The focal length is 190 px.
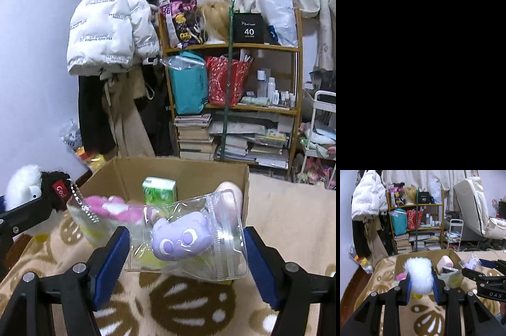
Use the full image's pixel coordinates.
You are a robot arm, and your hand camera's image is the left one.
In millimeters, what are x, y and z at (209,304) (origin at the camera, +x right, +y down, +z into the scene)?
(52, 182, 203)

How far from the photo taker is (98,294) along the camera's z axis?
0.207 ft

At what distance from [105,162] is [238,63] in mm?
906

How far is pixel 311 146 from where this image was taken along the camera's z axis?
67.2 centimetres

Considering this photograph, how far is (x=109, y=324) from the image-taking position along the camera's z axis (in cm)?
19.1

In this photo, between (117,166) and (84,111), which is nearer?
(117,166)

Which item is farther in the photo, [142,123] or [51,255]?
[142,123]

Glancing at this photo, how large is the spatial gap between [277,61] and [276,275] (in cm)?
118.7

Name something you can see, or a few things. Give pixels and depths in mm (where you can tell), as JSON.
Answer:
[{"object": "open cardboard box", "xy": [187, 172], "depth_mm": 312}, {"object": "clear zip bag", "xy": [187, 237]}]

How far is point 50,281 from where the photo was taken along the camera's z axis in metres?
0.065

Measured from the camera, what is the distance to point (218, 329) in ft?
0.555

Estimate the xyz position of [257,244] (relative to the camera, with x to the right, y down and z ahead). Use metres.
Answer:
(0.046, 0.040, 0.086)

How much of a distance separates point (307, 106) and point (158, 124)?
2.819ft

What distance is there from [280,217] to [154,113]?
3.198ft

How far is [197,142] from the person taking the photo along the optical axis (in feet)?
3.519

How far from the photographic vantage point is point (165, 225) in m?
0.119

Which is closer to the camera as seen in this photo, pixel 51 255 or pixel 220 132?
pixel 51 255

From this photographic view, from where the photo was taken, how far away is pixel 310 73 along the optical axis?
657 mm
